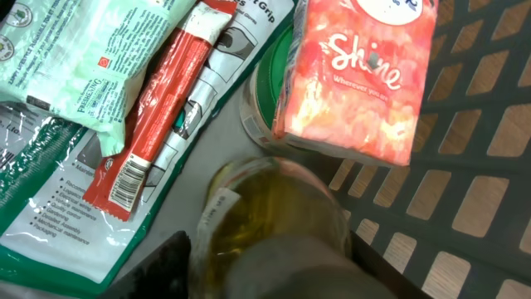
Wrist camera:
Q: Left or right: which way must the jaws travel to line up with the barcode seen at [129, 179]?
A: left
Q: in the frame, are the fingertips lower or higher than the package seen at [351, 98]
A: lower
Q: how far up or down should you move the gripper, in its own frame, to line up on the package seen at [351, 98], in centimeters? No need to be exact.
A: 5 cm up
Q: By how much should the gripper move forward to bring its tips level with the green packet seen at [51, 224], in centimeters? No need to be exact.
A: approximately 5 cm
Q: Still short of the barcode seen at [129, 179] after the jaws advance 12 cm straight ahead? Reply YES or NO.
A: NO
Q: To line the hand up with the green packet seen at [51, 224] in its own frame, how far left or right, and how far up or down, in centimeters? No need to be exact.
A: 13 cm to the left and 4 cm down
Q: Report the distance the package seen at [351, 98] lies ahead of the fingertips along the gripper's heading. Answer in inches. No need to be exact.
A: approximately 1 in
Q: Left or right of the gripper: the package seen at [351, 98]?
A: right
